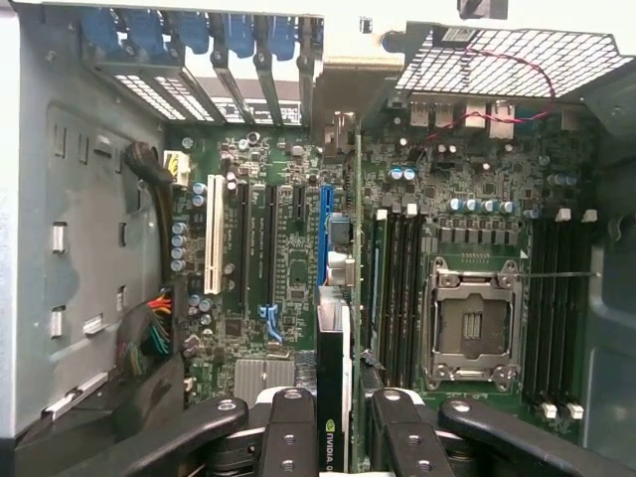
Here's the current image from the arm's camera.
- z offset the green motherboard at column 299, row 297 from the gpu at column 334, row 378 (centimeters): 17.4
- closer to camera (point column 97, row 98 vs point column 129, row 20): point column 129, row 20
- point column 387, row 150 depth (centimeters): 29.3
